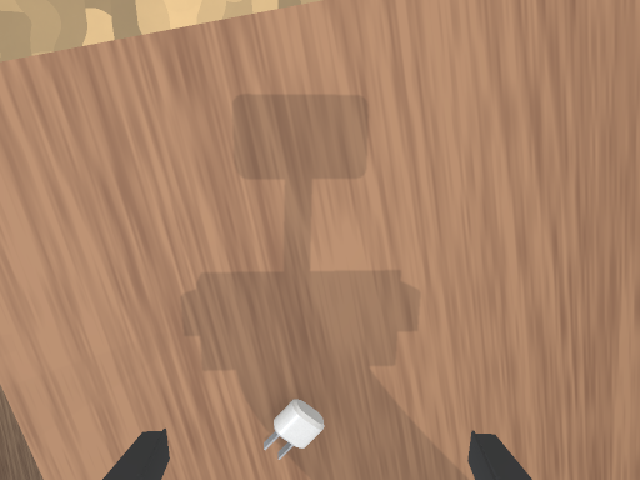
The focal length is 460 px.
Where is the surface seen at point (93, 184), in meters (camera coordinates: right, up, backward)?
(-0.131, 0.032, -0.264)

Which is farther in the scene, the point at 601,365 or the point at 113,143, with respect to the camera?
the point at 601,365

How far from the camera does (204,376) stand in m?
0.305

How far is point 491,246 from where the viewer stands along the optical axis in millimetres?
295

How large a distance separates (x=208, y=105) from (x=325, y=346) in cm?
16.8

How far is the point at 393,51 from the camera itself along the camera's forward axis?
257 millimetres

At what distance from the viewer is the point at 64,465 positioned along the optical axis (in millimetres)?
315

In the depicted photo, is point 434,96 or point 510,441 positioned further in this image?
point 510,441

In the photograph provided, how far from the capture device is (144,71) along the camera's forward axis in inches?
9.84

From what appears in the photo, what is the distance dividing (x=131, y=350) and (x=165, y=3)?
27.10 inches

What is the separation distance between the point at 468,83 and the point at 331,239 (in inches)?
4.77

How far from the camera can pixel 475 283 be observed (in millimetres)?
301

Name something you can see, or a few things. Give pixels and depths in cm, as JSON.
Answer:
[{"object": "plug", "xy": [296, 426], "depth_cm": 30.1}]

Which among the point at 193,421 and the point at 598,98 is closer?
the point at 598,98

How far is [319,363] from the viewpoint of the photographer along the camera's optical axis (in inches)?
12.15

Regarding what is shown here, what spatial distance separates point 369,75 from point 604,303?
0.727 ft

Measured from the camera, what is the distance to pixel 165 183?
0.877 feet

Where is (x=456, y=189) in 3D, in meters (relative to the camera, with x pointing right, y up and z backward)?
(0.084, 0.031, -0.283)
